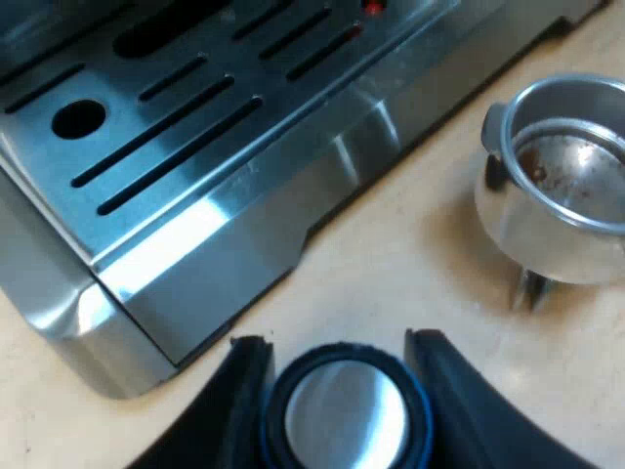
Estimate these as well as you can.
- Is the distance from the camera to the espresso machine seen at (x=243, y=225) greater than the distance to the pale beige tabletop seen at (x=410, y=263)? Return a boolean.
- false
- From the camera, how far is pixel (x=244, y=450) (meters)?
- I'd say 0.097 m.
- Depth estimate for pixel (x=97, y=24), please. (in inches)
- It's 9.2 in away.
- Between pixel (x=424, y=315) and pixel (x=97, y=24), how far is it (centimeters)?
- Roughly 16.9 cm.
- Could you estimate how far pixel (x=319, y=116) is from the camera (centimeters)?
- Roughly 20.2 cm from the viewpoint.
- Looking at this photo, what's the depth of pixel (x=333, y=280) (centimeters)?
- 23.1 cm.
